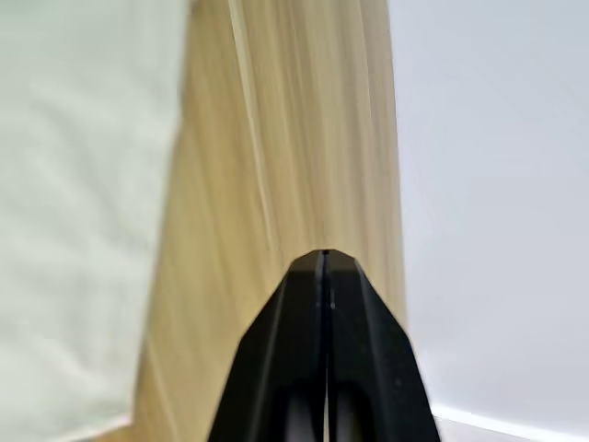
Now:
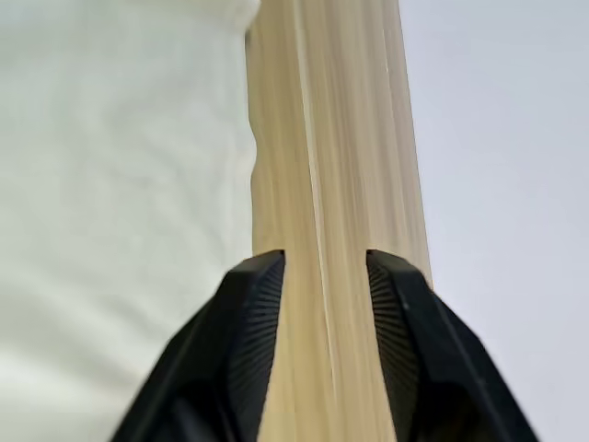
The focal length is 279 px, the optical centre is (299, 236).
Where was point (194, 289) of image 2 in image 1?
[72, 128]
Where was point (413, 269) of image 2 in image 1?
on the gripper
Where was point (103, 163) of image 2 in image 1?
out of view
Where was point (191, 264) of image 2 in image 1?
[64, 99]
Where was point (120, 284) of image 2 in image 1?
out of view
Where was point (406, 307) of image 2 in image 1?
on the gripper
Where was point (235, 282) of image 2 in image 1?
on the gripper
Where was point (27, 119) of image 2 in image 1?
out of view
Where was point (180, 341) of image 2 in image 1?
on the gripper
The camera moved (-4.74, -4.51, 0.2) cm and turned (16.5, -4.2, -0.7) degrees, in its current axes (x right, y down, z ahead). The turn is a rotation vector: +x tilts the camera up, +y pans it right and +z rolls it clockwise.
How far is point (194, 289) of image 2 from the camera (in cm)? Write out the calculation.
In image 1: (72, 128)
Lens distortion: small
Without the rotation = (72, 128) rotated by (-16.5, 4.2, 0.7) degrees = (118, 214)
Shift in x = 118 − 194 = -76 px
Pixels from centre = 118 − 299 = -181 px
Depth = (focal length × move right − pixels from centre × move ahead) / shift = (279 × (-4.74) − (-181) × 0.2) / (-76) = (-1322.46 − (-36.2)) / (-76) = -1286.26 / (-76) = 16.9 cm
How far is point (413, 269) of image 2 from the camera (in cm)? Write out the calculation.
In image 1: it moves with the camera, so can't triangulate
Depth ≈ 7.3 cm
